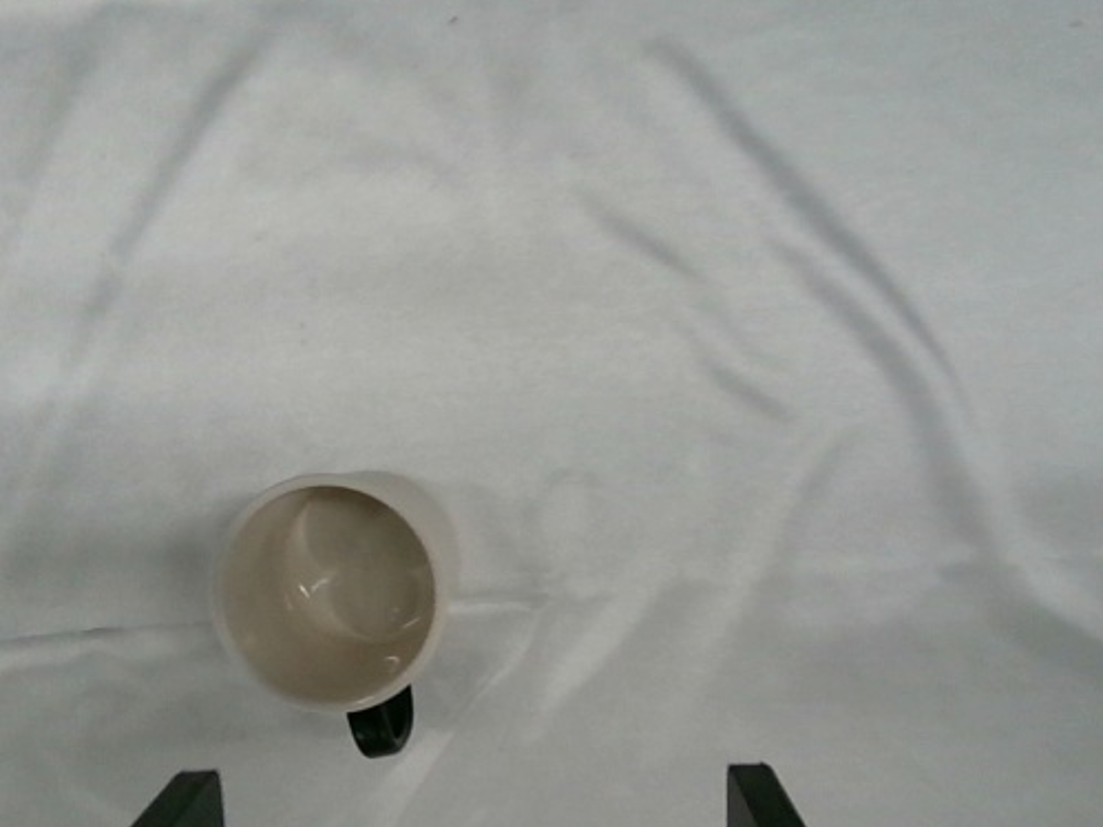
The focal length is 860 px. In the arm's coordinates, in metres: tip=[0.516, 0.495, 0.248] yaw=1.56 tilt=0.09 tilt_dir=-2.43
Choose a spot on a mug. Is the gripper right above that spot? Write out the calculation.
Mug: at (330, 593)
Where the gripper would land: (539, 564)
Gap right in the image: about -0.101 m
Gap up in the image: about -0.012 m
Image right, in the arm's axes = (cos(yaw), sin(yaw)) = (cos(1.56), sin(1.56)) = (0.011, 1.000)
Image up, in the arm's axes = (-sin(yaw), cos(yaw)) = (-1.000, 0.011)
Move = gap right * image right + gap up * image up = -0.101 * (0.011, 1.000) + (-0.012) * (-1.000, 0.011) = (0.011, -0.101) m
Goal = tip + move = (0.516, 0.495) + (0.011, -0.101) = (0.527, 0.394) m
Length of the move = sqrt(0.011^2 + (-0.101)^2) = 0.102 m
Lined up (within 0.02 m)? 0.102 >= 0.02, so no
